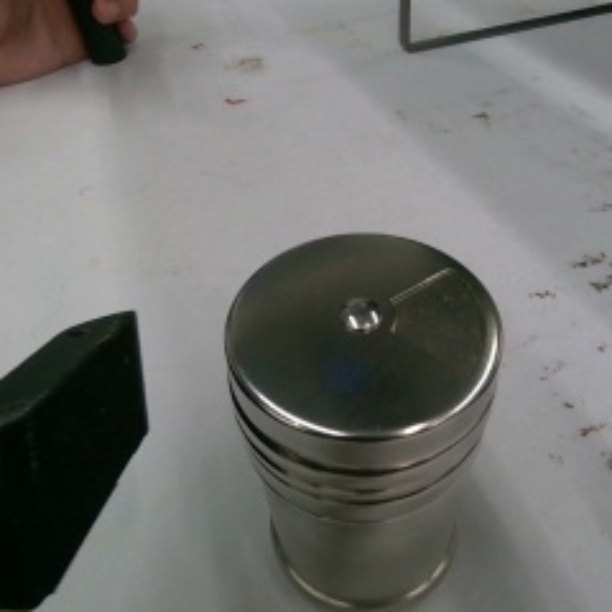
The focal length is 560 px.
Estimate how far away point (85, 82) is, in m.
0.349
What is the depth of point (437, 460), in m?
0.075
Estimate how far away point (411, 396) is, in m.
0.072
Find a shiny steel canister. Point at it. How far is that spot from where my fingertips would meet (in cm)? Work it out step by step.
Where the fingertips would meet: at (372, 337), depth: about 11.2 cm
Shiny steel canister: at (363, 332), depth: about 8.0 cm
Forward = object depth - fingertip depth = 8.0 - 11.2 = -3.2 cm
Right of the fingertips: about -0.4 cm
Down from the fingertips: about -0.3 cm
Distance = sqrt(forward^2 + right^2 + down^2) = sqrt((-3.2)^2 + (-0.4)^2 + (-0.3)^2) = 3.2 cm
